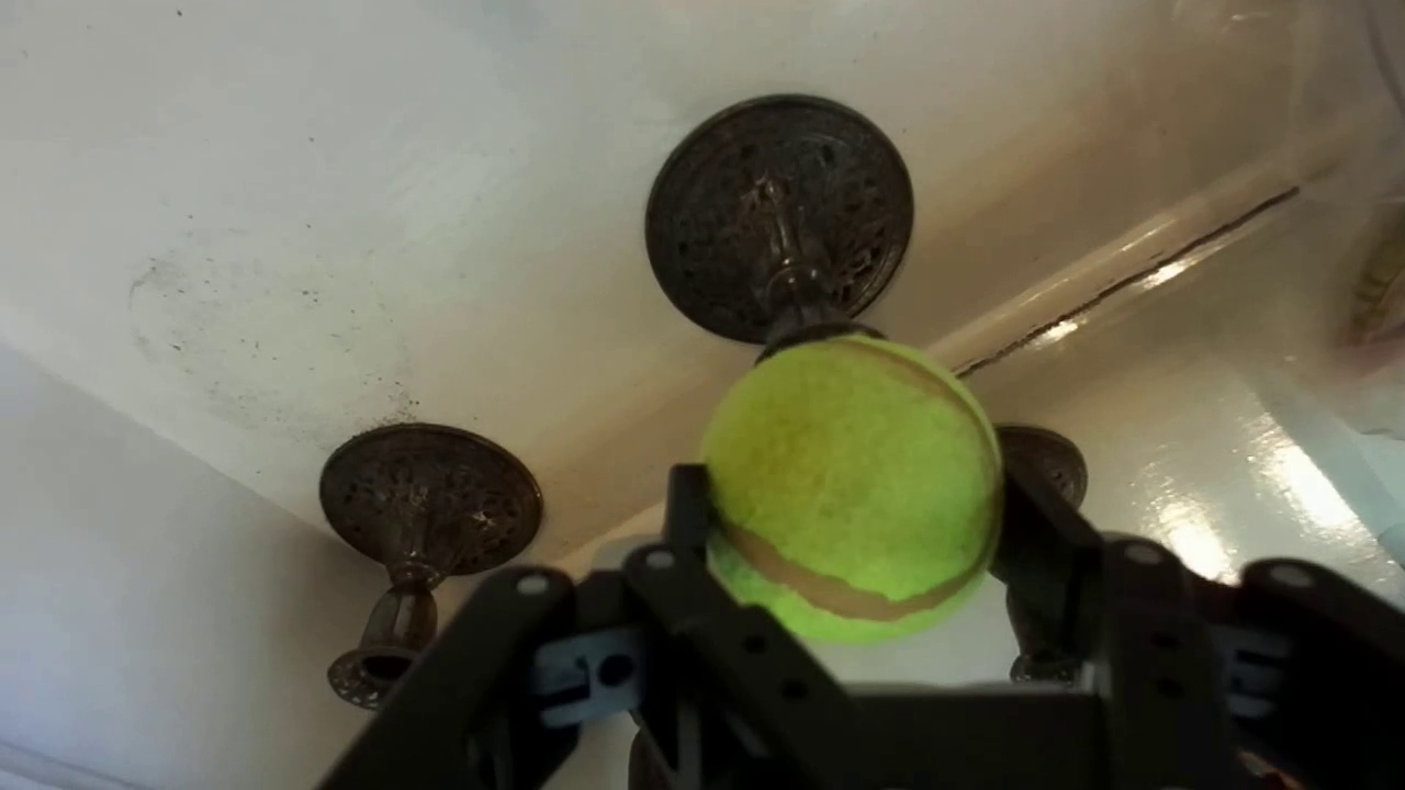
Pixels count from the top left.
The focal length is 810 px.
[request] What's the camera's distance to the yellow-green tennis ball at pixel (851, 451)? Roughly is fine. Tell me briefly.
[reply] It's roughly 140 millimeters from the lens.
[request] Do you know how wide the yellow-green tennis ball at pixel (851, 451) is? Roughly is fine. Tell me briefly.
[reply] roughly 53 millimeters
